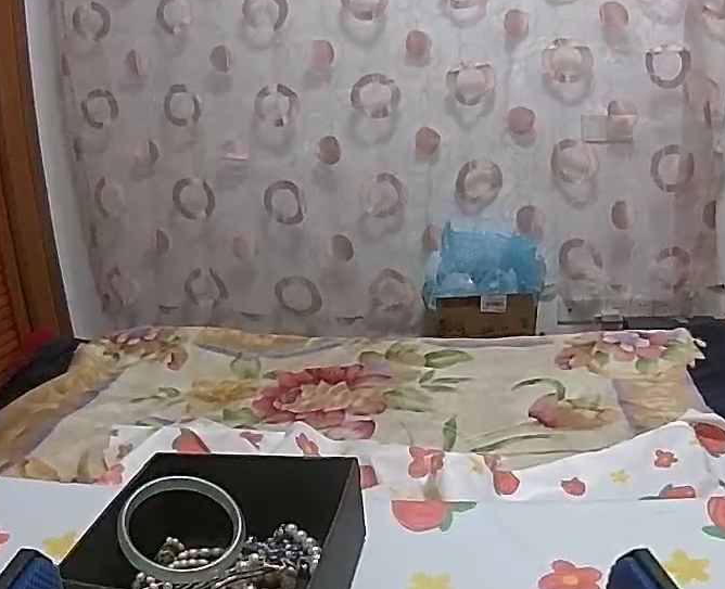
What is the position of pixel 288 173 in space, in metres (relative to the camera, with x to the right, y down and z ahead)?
(-0.242, -0.404, 2.184)

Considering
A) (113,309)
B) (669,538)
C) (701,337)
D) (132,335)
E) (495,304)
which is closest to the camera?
(669,538)

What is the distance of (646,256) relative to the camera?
2.047m

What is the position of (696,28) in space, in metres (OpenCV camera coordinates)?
(1.063, -0.877, 1.836)

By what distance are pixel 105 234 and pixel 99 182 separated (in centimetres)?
19.5

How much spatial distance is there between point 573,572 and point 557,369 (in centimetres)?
99.8

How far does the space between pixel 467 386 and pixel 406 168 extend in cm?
105.2

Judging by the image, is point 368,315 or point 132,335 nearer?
point 132,335

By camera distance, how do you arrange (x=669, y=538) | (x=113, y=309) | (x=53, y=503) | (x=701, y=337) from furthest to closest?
(x=113, y=309) > (x=701, y=337) > (x=53, y=503) > (x=669, y=538)

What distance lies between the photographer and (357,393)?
4.171 feet

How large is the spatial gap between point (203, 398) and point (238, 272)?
1.043 meters

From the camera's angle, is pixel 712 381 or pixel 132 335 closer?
pixel 712 381

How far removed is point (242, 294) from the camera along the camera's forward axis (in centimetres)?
231.9

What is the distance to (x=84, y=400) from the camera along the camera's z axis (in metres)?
1.192

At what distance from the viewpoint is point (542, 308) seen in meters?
2.160

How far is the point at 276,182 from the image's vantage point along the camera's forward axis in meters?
2.200

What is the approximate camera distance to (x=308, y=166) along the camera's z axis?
217.2 centimetres

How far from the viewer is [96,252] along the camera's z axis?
7.730 feet

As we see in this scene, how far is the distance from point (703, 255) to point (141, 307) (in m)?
1.986

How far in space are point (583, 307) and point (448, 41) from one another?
963mm

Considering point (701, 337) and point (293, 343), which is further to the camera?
point (293, 343)

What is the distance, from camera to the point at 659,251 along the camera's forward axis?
79.93 inches

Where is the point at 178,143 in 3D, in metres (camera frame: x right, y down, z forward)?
(-0.622, -0.527, 2.201)
